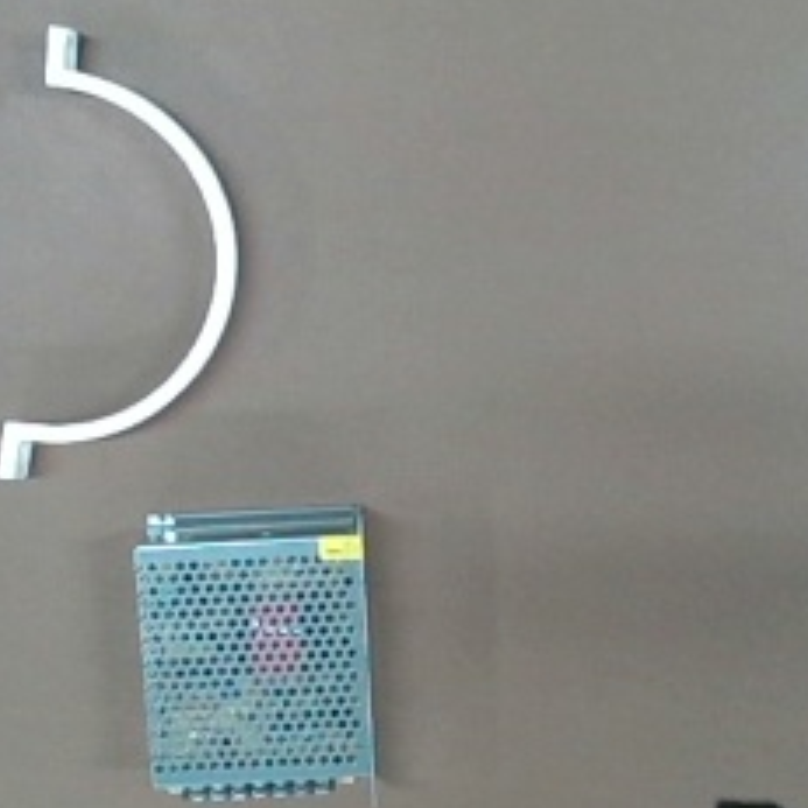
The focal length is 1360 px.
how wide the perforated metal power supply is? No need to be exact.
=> 97 millimetres.
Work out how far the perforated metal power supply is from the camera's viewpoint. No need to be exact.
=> 587 millimetres.
